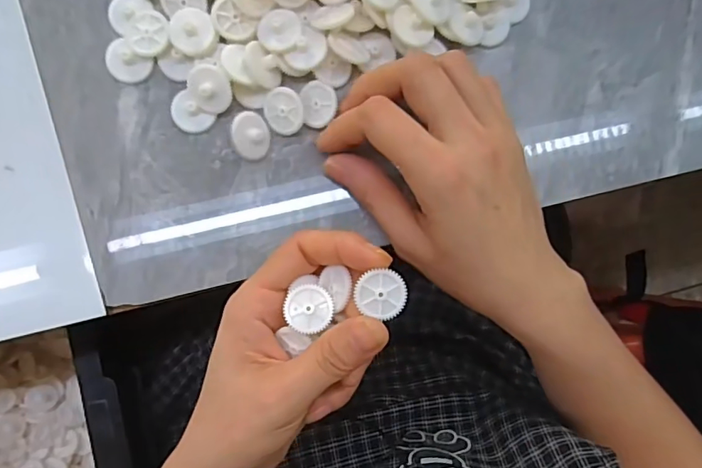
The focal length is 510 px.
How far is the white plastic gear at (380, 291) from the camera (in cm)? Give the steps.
Edges: (353, 295), (408, 295)
Real span ≈ 2.3 cm
Apparent span = 408 − 353 = 55 px
Distance = focal length × real span ÷ apparent span = 510 × 2.3 ÷ 55 = 21.3 cm
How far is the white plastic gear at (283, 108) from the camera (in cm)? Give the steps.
Edges: (283, 86), (283, 136)
Real span ≈ 2.5 cm
Apparent span = 136 − 86 = 50 px
Distance = focal length × real span ÷ apparent span = 510 × 2.5 ÷ 50 = 25.5 cm
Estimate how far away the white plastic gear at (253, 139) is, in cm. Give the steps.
Edges: (251, 110), (251, 161)
Real span ≈ 2.5 cm
Apparent span = 161 − 110 = 51 px
Distance = focal length × real span ÷ apparent span = 510 × 2.5 ÷ 51 = 25.0 cm
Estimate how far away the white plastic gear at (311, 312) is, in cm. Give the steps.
Edges: (308, 282), (308, 336)
Real span ≈ 2.4 cm
Apparent span = 336 − 282 = 54 px
Distance = focal length × real span ÷ apparent span = 510 × 2.4 ÷ 54 = 22.7 cm
